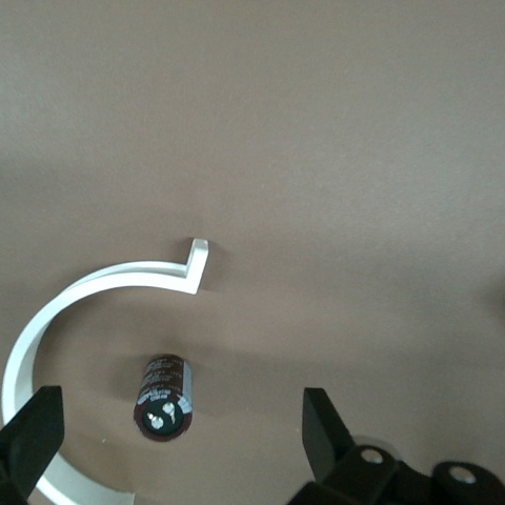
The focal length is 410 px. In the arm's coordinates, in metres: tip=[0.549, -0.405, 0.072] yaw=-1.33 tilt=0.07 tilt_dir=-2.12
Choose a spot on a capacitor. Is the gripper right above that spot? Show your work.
Capacitor: at (164, 398)
Where the gripper would land: (184, 343)
Offset right in the image: about -0.010 m
Offset up in the image: about -0.011 m
Image right, in the arm's axes = (cos(yaw), sin(yaw)) = (cos(-1.33), sin(-1.33)) = (0.238, -0.971)
Image up, in the arm's axes = (-sin(yaw), cos(yaw)) = (0.971, 0.238)
Move = offset right * image right + offset up * image up = -0.010 * (0.238, -0.971) + (-0.011) * (0.971, 0.238) = (-0.013, 0.007) m
New position = tip + move = (0.549, -0.405) + (-0.013, 0.007) = (0.536, -0.398) m
Length of the move = sqrt((-0.013)^2 + 0.007^2) = 0.015 m
Lined up (within 0.02 m)? 0.015 < 0.02, so yes
